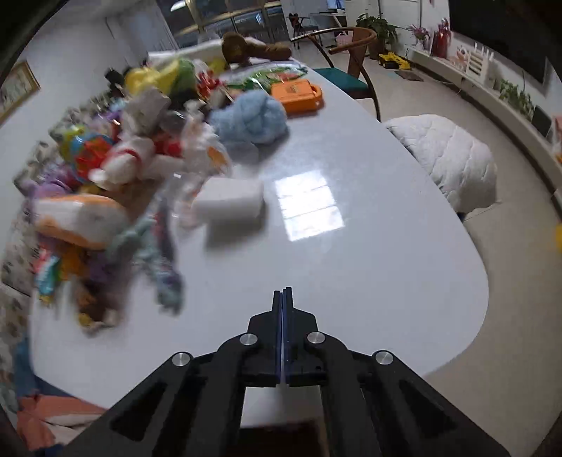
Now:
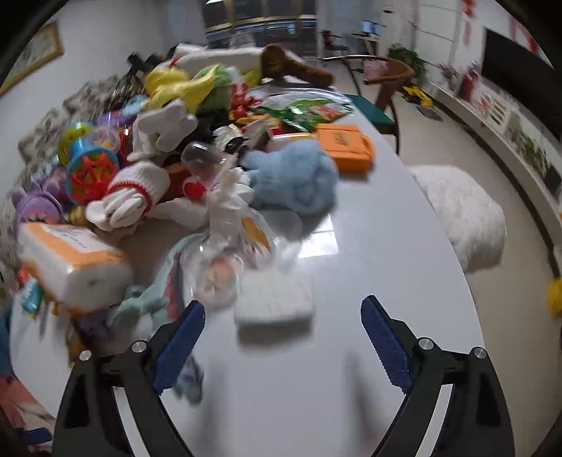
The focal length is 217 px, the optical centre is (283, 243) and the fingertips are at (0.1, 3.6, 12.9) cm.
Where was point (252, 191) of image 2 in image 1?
[216, 136]
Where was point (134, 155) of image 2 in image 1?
[124, 133]
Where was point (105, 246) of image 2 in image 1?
[107, 198]
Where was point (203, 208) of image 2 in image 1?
[182, 160]
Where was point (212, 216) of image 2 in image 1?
[187, 160]
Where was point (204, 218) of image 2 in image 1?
[184, 166]
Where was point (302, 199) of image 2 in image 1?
[251, 131]
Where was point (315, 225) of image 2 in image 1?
[270, 153]
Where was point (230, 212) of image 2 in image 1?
[200, 153]
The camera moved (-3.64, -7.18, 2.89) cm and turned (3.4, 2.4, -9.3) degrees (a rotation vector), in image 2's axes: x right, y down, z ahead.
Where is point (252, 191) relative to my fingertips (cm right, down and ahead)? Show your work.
In image 1: (216, 136)
Lens distortion: too large to triangulate
Depth by eye ≈ 18.6 cm
Right of the camera ≈ -2.7 cm
Down from the camera ≈ -4.7 cm
From the fingertips = (right, down, depth) − fingertips = (-2.7, -4.7, 18.6) − (0.1, 3.6, 12.9) = (-2.8, -8.3, 5.7) cm
Between the fingers? no
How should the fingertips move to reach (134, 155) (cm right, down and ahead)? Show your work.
In image 1: (124, 133)
Lens distortion: too large to triangulate
Depth by eye ≈ 16.8 cm
Right of the camera ≈ -15.1 cm
Down from the camera ≈ -9.0 cm
From the fingertips = (right, down, depth) − fingertips = (-15.1, -9.0, 16.8) − (0.1, 3.6, 12.9) = (-15.2, -12.6, 3.9) cm
Between the fingers? no
